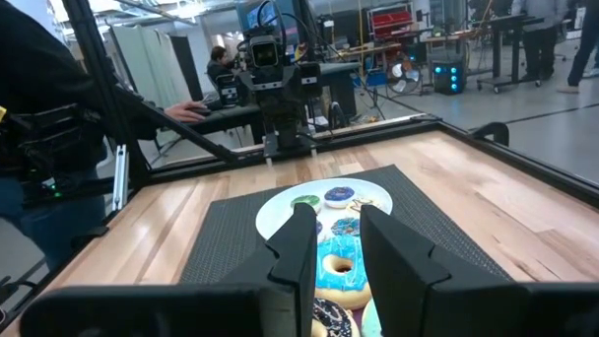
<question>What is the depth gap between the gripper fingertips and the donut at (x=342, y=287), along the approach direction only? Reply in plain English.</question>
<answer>To be level with the donut at (x=342, y=287), the gripper must still advance 13.9 cm.</answer>
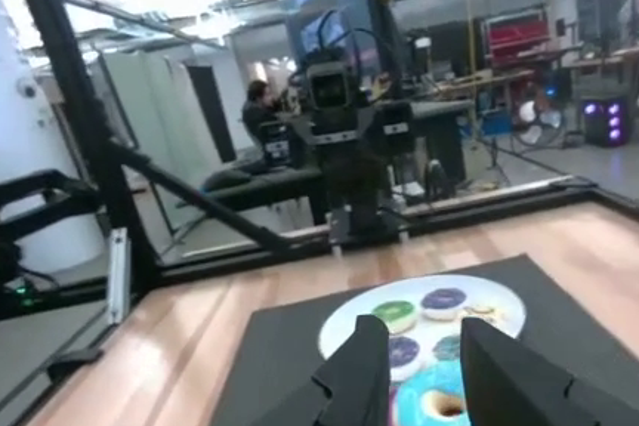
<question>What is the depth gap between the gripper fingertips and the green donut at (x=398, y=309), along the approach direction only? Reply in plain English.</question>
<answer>To be level with the green donut at (x=398, y=309), the gripper must still advance 34.8 cm.</answer>
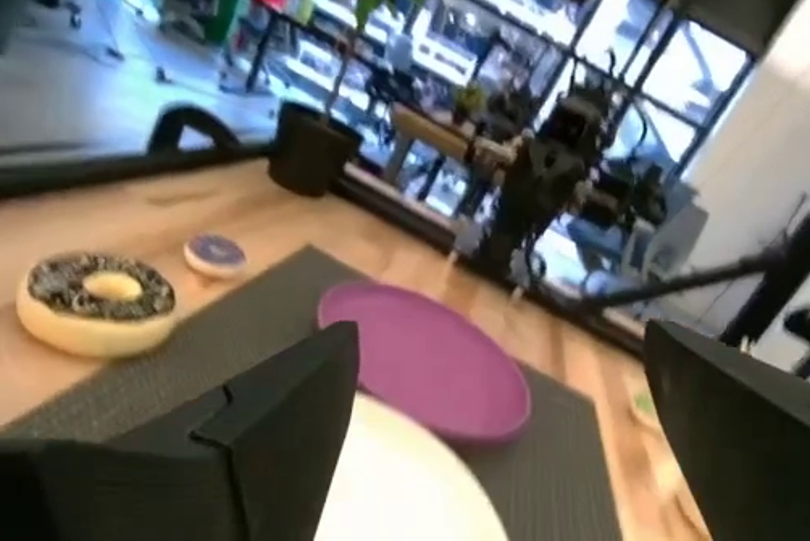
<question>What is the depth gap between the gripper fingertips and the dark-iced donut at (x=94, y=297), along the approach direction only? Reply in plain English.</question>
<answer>To be level with the dark-iced donut at (x=94, y=297), the gripper must still advance 17.7 cm.</answer>
